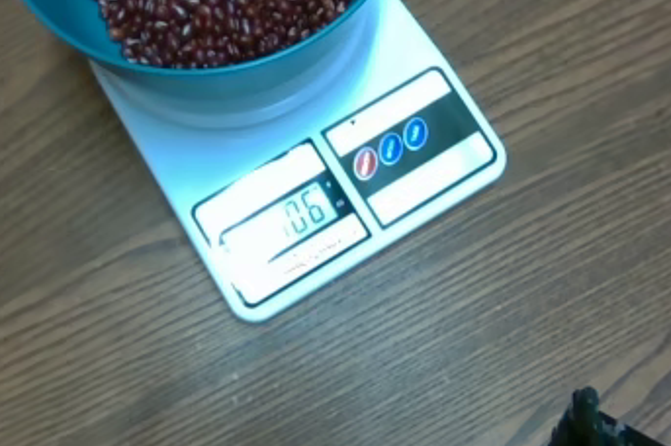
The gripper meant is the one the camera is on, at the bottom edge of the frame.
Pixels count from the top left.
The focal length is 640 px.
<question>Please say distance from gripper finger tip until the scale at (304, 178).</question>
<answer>217 mm</answer>
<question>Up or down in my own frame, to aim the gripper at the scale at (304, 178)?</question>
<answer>down</answer>
